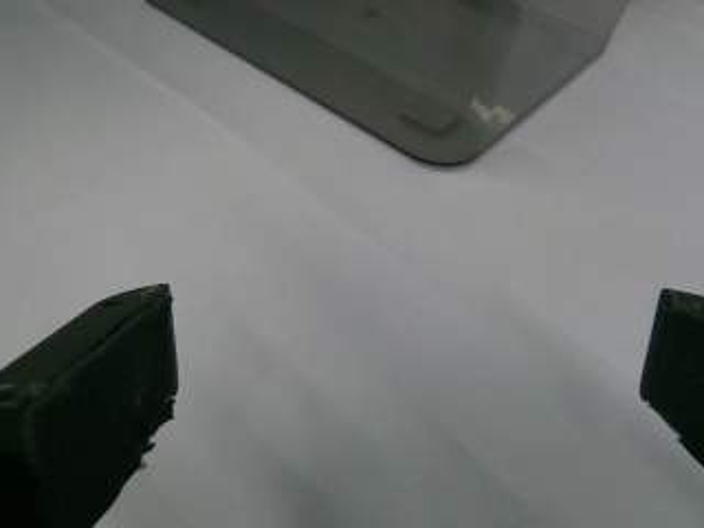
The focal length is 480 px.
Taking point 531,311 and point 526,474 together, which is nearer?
point 526,474

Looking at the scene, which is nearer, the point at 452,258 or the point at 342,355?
the point at 342,355

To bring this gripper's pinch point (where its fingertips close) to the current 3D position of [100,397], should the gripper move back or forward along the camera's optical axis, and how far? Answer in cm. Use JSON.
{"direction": "back", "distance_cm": 4.7}

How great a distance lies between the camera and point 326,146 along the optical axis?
0.663 ft

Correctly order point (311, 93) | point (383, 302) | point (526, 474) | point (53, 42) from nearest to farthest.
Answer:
point (526, 474)
point (383, 302)
point (311, 93)
point (53, 42)

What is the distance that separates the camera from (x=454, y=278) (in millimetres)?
163

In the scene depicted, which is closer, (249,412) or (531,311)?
(249,412)

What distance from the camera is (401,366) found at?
0.468ft

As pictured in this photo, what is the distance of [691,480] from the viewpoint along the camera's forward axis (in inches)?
4.93

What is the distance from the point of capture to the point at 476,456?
0.418 ft

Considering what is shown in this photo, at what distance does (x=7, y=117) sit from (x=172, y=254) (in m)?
0.11

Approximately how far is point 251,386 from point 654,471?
0.11 meters

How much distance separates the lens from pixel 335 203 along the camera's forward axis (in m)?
0.18

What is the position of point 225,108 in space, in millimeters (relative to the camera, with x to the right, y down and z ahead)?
(-57, -70, 215)

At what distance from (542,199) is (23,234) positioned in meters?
0.19

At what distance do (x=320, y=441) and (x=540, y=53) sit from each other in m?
0.23

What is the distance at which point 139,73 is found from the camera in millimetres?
230

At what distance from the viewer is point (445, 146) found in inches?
7.99

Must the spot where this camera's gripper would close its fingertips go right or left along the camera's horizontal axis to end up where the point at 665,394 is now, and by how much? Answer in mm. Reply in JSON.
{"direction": "right", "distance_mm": 45}

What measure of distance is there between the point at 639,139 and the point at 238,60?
0.19m

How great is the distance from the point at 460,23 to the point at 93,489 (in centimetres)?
28.3

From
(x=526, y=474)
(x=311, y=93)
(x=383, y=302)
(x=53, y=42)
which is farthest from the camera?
(x=53, y=42)

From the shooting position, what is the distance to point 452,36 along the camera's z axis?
0.856 ft

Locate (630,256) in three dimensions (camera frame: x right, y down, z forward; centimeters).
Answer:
(10.2, -0.3, 17.2)

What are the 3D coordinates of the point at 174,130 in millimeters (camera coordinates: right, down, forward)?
(-76, -57, 205)

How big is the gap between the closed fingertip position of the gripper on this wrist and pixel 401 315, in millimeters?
43

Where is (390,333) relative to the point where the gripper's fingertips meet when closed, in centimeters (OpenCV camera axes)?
(0.1, 1.5, 3.7)
